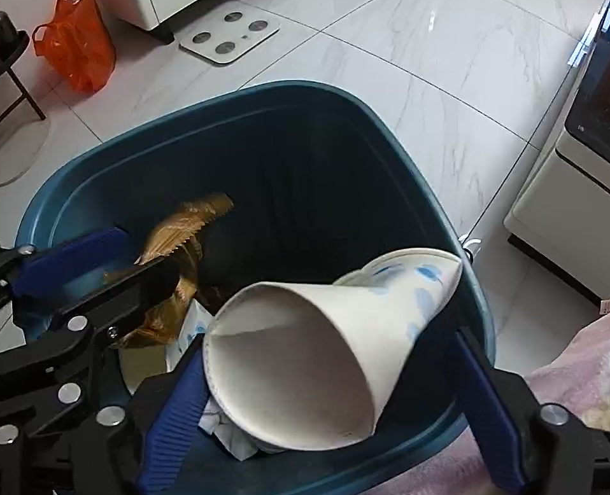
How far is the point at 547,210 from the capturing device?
626mm

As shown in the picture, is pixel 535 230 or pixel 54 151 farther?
pixel 54 151

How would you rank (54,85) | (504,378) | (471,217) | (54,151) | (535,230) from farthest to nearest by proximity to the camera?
(54,85)
(54,151)
(471,217)
(535,230)
(504,378)

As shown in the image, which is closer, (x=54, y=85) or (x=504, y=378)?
(x=504, y=378)

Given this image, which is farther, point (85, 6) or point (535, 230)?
point (85, 6)

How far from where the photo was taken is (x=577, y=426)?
0.199 feet

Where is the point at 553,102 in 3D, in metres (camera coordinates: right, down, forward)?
(0.776, -0.460, 0.986)

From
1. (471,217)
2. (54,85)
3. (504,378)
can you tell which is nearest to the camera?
(504,378)

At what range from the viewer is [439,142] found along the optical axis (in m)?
0.949

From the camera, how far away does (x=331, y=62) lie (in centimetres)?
110.8

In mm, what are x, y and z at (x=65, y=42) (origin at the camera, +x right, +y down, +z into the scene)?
(-763, -632, 929)

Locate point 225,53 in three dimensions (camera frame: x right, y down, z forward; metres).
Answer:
(-0.271, -0.638, 1.164)

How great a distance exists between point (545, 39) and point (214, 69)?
48.07 inches

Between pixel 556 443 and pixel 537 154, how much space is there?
1.073m

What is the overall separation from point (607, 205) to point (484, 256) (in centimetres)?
32.2

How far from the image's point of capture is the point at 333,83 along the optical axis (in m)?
1.070

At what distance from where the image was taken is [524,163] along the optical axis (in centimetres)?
89.8

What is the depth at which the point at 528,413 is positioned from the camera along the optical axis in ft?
0.220

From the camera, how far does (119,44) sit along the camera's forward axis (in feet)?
4.113

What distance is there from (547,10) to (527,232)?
126.3 centimetres

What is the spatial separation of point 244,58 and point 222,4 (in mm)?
403

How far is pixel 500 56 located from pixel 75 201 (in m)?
1.347

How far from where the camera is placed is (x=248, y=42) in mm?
1178
